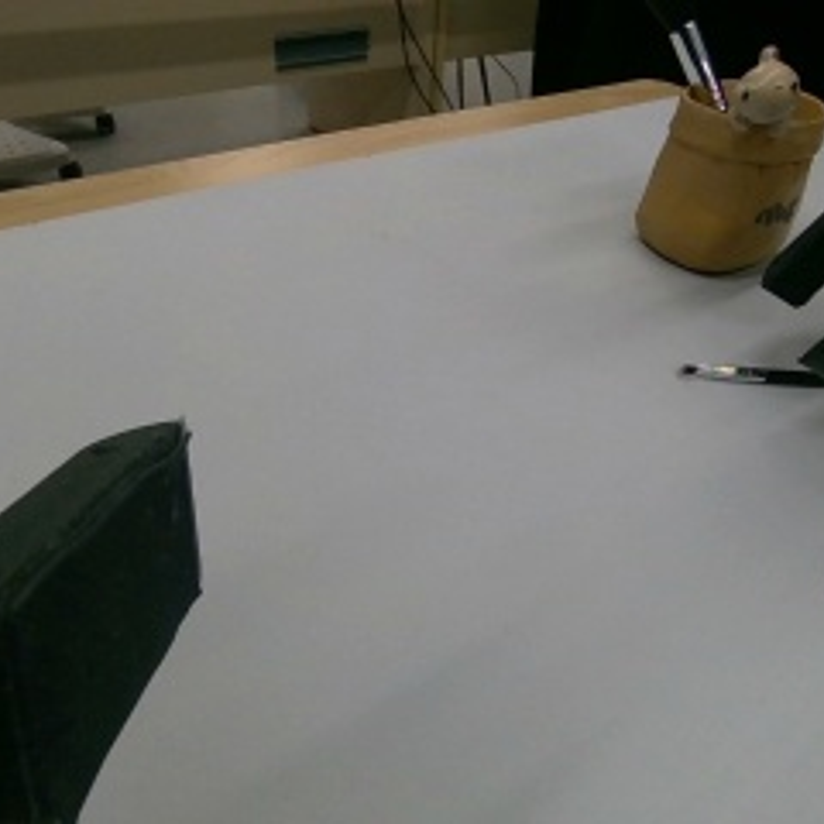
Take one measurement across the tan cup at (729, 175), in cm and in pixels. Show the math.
True size ≈ 7.1 cm
Edge pixels: (661, 151), (797, 200)
Size in the image = √((797 - 661)² + (200 - 151)²) = 145 px
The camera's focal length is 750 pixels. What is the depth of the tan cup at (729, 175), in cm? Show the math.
Depth = focal length · true size / size in the image = 750 · 7.1 / 145 = 36.7 cm
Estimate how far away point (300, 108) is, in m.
2.228
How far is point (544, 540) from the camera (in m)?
0.243
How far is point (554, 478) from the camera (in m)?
0.266
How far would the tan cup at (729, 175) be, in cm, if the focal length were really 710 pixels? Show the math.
Depth = focal length · true size / size in the image = 710 · 7.1 / 145 = 34.8 cm
